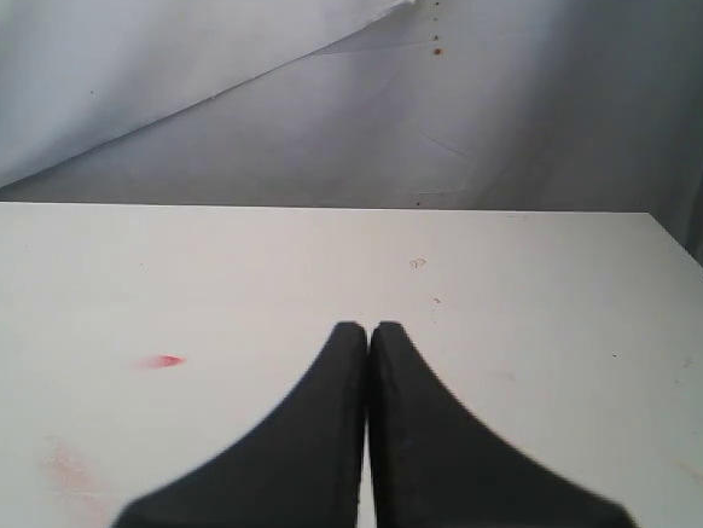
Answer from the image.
Query: Between the point at [7, 402] and the point at [138, 123], which is nearer the lens?
A. the point at [7, 402] B. the point at [138, 123]
Result: A
Query: How far is it from the point at [562, 412] over to the point at [81, 450]?
A. 31.3 centimeters B. 74.0 centimeters C. 48.1 centimeters D. 113.9 centimeters
Result: A
Query: How far would I have to move to get from the point at [218, 381] to the point at [149, 424] in a straight line?
A. 5.6 centimeters B. 3.7 centimeters C. 2.5 centimeters
Result: A
Query: Which of the point at [367, 383] and the point at [562, 412] is the camera farther from?
A. the point at [367, 383] B. the point at [562, 412]
Result: B
Query: How far is the point at [149, 424] from me, looking through this camera?
A. 13.7 centimeters B. 23.5 centimeters C. 40.4 centimeters
Result: C
Query: From where this photo was taken, how far away is the point at [81, 450]?
A. 76.6 centimeters B. 38.6 centimeters
Result: B
Query: Work out how far the point at [218, 381] is from the camera's viewpoint.
A. 169.8 centimeters B. 44.1 centimeters C. 22.5 centimeters D. 86.5 centimeters
Result: B
